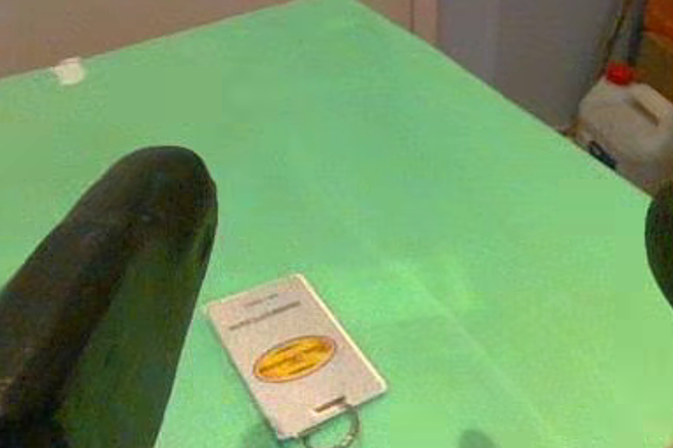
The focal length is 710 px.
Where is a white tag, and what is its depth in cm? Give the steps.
Position in the image: (292, 357)
Edges: (244, 379), (338, 324)
Size in the image = sqrt((338 - 244)^2 + (379 - 324)^2) = 109 px
Actual size ≈ 4.6 cm
Distance = focal length * actual size / size in the image = 710 * 4.6 / 109 = 30.0 cm
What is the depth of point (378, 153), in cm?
42.7
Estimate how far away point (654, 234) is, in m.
0.101
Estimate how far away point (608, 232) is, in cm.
36.5
